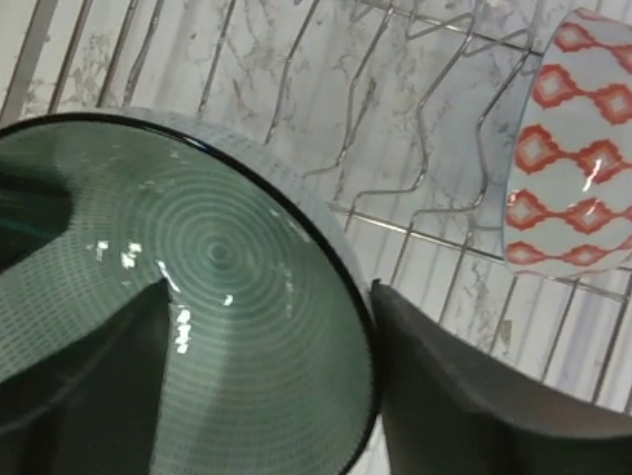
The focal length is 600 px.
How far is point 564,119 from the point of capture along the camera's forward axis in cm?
21.6

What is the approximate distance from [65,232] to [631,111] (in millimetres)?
190

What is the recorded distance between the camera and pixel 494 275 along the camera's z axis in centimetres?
34.0

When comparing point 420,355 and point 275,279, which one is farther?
point 275,279

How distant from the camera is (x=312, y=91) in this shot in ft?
1.100

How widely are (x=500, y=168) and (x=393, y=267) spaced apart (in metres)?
0.080

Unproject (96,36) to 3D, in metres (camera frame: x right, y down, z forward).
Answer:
(-0.125, -0.114, 0.330)

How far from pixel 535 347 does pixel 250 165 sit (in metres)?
0.271

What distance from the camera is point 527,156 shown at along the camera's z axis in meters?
0.221

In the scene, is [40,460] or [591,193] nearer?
[40,460]

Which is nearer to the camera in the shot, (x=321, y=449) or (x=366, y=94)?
(x=321, y=449)

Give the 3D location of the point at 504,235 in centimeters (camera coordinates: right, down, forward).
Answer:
(7.3, -0.1, 23.9)

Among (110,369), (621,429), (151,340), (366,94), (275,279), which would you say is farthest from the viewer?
(366,94)

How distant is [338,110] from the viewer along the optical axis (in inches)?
13.23

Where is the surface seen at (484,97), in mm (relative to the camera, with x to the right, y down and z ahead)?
(93, -78, 339)

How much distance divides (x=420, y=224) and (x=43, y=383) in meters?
0.272

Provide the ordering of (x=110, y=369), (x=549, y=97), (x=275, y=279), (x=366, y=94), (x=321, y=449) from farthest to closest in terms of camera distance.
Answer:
(x=366, y=94), (x=549, y=97), (x=275, y=279), (x=321, y=449), (x=110, y=369)

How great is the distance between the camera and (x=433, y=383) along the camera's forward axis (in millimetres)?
93

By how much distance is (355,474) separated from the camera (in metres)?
0.341

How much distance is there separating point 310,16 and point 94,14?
123mm

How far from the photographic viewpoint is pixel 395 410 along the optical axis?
12.3 cm

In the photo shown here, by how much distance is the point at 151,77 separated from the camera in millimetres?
332

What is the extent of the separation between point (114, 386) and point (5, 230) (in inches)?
2.37
